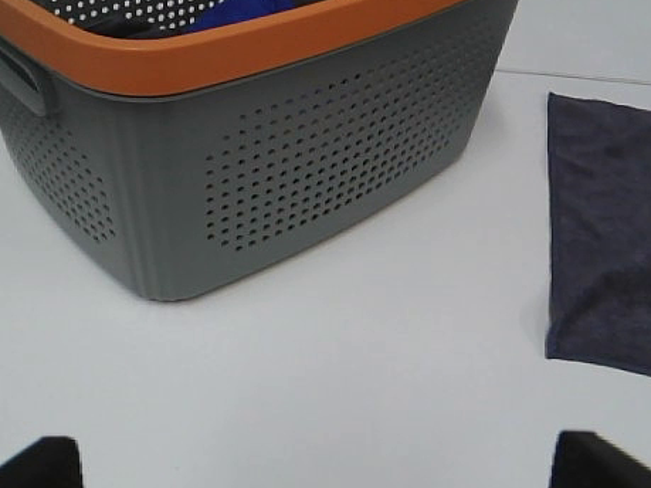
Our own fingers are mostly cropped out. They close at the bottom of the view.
- To reach the basket seen at (x=196, y=156), how far do I go left or right, up or down, forward or back? Use centimetres. Reply in plain English.
- Estimate: 6.0 cm to the left, 1.1 cm up and 27.7 cm forward.
